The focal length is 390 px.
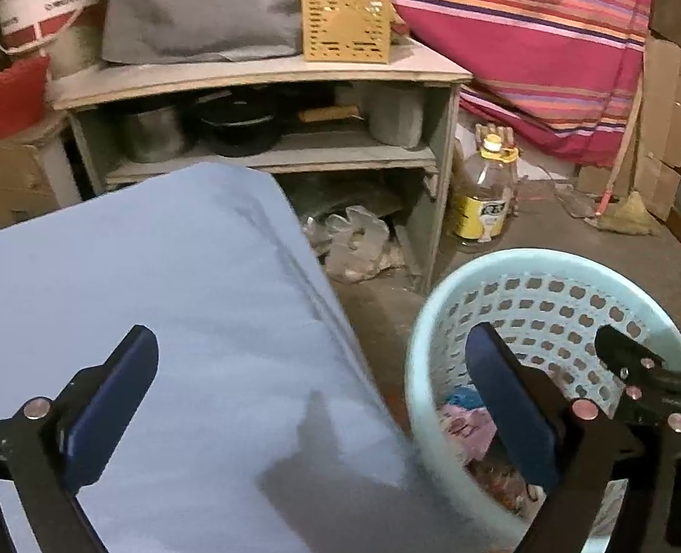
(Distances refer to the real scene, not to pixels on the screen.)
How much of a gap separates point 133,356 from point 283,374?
157 millimetres

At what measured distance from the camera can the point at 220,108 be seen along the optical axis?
696 mm

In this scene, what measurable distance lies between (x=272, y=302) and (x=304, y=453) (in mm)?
120

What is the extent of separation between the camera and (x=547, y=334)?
0.345 m

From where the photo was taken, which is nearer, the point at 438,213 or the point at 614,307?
the point at 614,307

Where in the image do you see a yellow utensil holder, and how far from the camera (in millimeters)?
(348, 24), 545 millimeters

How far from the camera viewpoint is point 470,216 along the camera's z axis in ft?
3.297

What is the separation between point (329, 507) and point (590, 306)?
0.923ft

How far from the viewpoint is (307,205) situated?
0.935 metres

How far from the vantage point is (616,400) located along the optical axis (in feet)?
0.949

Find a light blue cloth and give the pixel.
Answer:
(122,325)

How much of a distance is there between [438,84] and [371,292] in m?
0.529

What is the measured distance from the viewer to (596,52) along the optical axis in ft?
2.952

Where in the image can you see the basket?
(548, 300)

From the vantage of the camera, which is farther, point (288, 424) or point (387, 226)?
point (387, 226)

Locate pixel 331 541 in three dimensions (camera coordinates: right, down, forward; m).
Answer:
(-0.002, 0.140, 0.168)

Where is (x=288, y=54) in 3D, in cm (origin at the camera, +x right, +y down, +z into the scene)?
(-9.1, -40.4, 61.8)

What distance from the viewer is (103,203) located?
1.221ft

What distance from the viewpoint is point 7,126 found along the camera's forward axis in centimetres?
49.3
